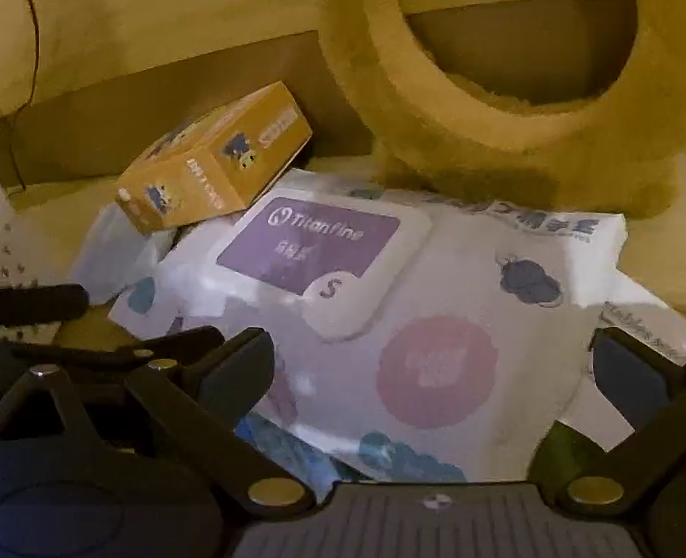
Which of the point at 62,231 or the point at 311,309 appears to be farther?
the point at 62,231

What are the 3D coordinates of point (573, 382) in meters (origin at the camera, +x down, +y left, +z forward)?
(0.038, -0.079, 0.177)

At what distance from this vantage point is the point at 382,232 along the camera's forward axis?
22.1 centimetres

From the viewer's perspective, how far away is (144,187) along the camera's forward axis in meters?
0.305

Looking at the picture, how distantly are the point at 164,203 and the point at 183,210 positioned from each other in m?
0.016

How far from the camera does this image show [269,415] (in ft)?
0.673

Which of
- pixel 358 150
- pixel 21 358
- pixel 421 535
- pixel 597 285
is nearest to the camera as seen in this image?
pixel 421 535

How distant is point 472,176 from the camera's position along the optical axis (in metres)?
0.234

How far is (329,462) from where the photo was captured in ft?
0.630

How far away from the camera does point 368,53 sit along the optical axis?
0.740 ft

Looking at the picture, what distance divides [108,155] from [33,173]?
145 millimetres

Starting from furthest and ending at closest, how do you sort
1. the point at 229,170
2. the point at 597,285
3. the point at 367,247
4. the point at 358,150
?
the point at 358,150, the point at 229,170, the point at 367,247, the point at 597,285

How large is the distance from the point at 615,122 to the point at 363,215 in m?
0.113

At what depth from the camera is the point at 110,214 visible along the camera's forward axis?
390 mm

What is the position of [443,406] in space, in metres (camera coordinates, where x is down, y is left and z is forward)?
(0.041, -0.031, 0.169)

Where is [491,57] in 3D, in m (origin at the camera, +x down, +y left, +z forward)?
(-0.106, -0.070, 0.239)

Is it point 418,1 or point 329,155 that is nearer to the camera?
point 418,1

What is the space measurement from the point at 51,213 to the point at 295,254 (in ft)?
1.095

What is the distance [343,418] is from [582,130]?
0.483 ft

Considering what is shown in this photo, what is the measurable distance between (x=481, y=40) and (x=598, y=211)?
99 mm

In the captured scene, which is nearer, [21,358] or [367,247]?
[21,358]

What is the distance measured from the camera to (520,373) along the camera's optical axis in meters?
0.167

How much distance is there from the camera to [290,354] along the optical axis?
206 millimetres
